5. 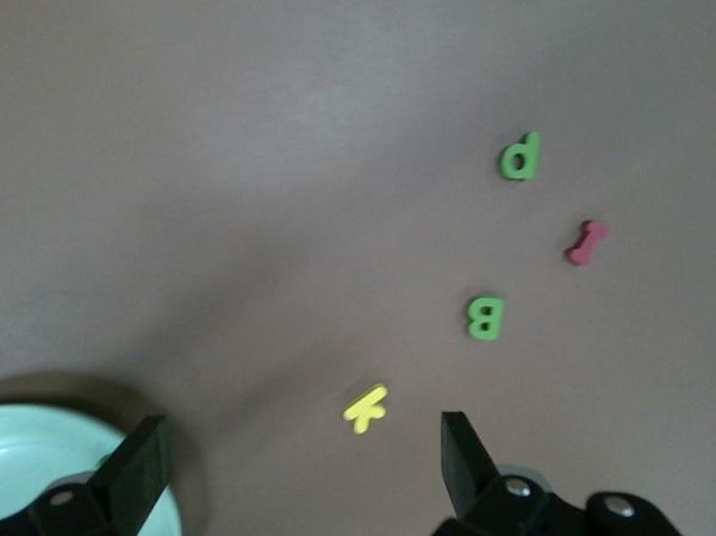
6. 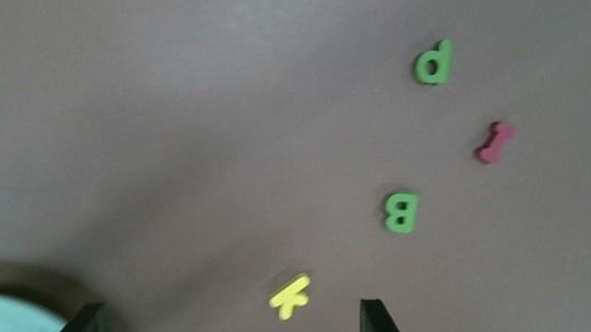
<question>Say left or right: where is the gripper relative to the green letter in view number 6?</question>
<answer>Left</answer>
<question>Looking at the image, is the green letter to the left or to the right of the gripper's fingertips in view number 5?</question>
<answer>Right</answer>
